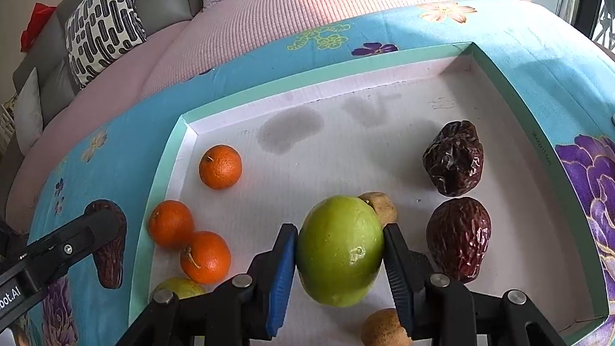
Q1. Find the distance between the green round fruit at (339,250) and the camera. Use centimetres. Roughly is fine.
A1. roughly 10 cm

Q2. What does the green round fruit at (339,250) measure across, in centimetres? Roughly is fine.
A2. roughly 4 cm

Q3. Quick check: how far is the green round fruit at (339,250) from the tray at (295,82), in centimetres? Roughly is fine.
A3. roughly 17 cm

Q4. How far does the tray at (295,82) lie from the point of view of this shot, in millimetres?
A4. roughly 224 mm

